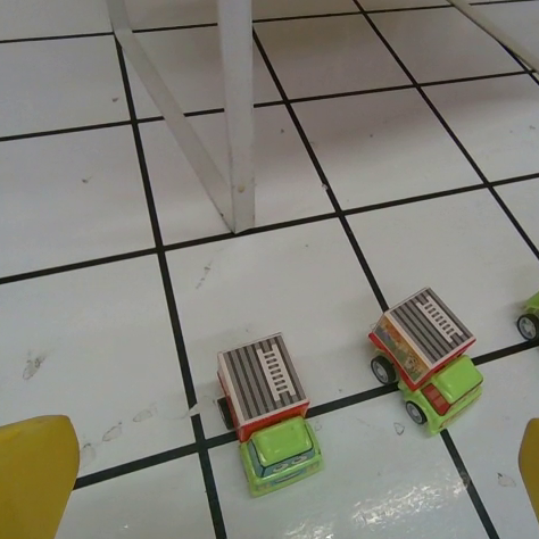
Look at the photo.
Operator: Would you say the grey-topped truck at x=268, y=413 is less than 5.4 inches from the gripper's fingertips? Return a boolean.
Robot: true
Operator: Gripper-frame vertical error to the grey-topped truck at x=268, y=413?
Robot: down by 1.5 inches
